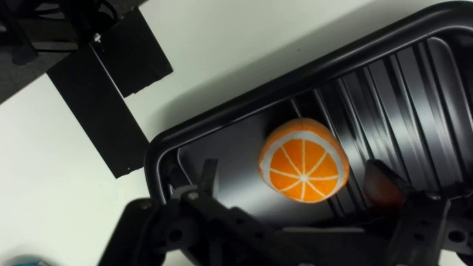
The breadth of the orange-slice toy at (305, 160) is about 56 mm.
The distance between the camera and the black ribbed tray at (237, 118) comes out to 179 mm.
